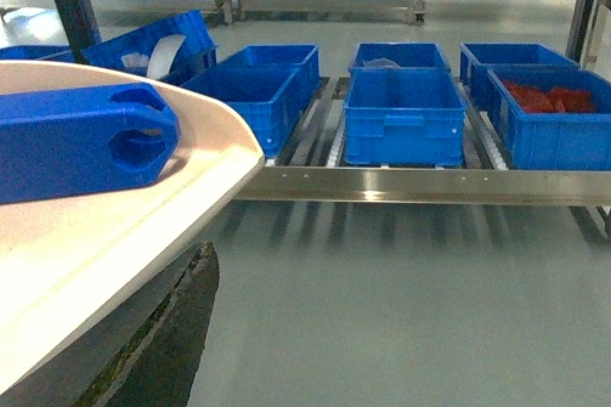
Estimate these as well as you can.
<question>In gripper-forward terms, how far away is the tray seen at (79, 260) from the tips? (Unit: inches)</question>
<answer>3.4 in</answer>
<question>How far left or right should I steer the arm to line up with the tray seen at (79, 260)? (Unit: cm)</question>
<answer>14.1 cm to the left</answer>
